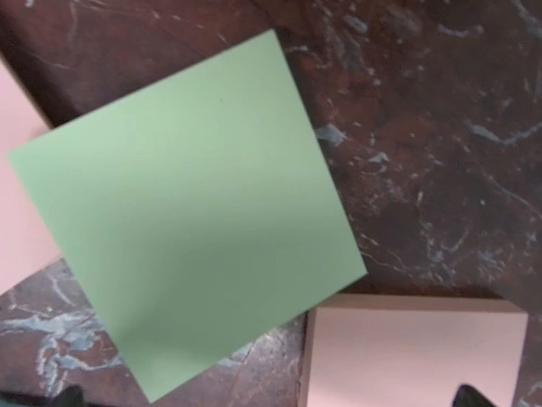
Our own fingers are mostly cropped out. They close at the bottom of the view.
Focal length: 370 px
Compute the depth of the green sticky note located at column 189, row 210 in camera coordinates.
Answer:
Roughly 10.8 cm.
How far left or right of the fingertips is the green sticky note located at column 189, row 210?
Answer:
Left 2.3 cm.
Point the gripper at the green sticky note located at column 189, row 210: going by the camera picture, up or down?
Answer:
Up.
